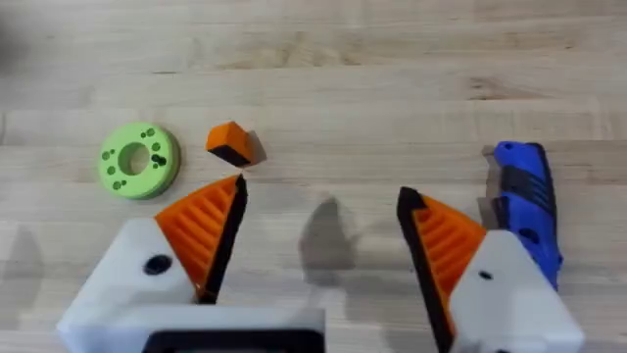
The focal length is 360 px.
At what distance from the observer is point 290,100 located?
0.41m

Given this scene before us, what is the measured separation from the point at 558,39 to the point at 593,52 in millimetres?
36

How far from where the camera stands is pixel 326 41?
0.42 m

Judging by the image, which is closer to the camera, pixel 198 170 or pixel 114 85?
pixel 198 170

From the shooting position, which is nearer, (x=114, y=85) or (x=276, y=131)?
(x=276, y=131)

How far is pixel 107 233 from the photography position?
0.41m

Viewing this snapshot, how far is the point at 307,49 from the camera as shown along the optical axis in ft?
1.38

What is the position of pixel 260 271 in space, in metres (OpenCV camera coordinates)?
(-0.061, 0.106, 0.380)

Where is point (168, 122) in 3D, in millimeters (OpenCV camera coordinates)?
(-176, -58, 425)

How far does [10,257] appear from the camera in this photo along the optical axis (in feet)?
1.38

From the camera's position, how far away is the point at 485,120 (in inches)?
14.92

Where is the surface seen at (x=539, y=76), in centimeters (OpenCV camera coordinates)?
(23.5, -10.0, 38.0)

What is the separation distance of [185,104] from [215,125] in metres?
0.05

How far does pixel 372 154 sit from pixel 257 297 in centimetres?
19.5

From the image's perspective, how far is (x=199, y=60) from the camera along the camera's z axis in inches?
17.10

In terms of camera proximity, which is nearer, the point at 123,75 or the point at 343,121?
the point at 343,121

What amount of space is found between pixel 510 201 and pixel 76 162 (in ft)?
1.58

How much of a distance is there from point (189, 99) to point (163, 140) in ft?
0.20

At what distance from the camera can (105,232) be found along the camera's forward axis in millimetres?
410

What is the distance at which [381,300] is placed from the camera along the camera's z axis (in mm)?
360

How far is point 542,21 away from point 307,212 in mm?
330
